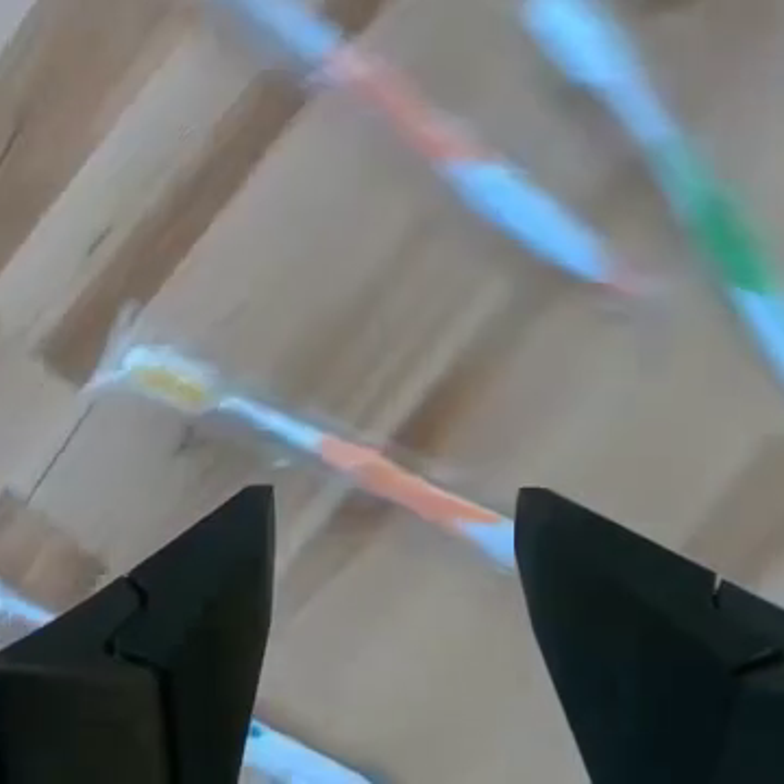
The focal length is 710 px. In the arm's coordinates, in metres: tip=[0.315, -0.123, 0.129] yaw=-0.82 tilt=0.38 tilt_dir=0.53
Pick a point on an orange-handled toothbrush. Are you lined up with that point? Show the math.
Orange-handled toothbrush: at (345, 456)
Where the gripper would land: (327, 462)
Error right in the image ≈ 0.006 m
Error up in the image ≈ 0.002 m
Image right, in the arm's axes = (cos(yaw), sin(yaw)) = (cos(-0.82), sin(-0.82)) = (0.682, -0.731)
Image up, in the arm's axes = (-sin(yaw), cos(yaw)) = (0.731, 0.682)
Move = error right × image right + error up × image up = 0.006 × (0.682, -0.731) + 0.002 × (0.731, 0.682) = (0.006, -0.003) m
Goal = tip + move = (0.315, -0.123) + (0.006, -0.003) = (0.321, -0.126) m
Length of the move = √(0.006² + (-0.003)²) = 0.007 m
Lined up (within 0.02 m)? 0.007 < 0.02, so yes
